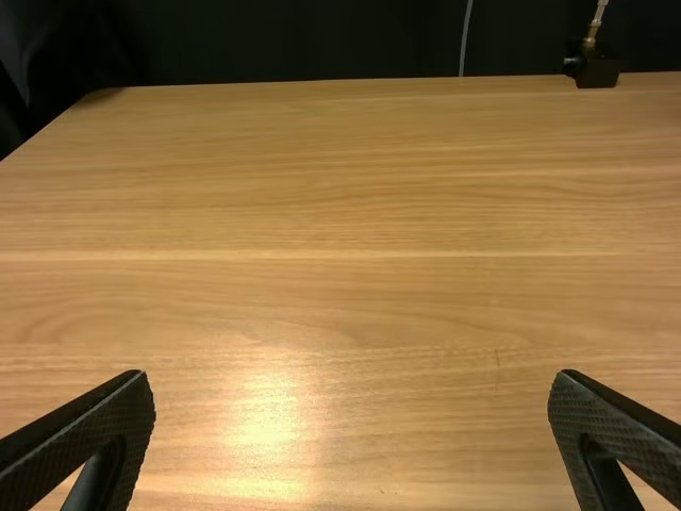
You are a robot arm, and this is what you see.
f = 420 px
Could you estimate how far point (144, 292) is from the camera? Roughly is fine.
~296 mm
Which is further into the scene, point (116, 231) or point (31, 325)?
Point (116, 231)
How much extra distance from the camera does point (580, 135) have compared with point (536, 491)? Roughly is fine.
~238 mm
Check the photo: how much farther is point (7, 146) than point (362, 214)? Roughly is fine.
~213 mm
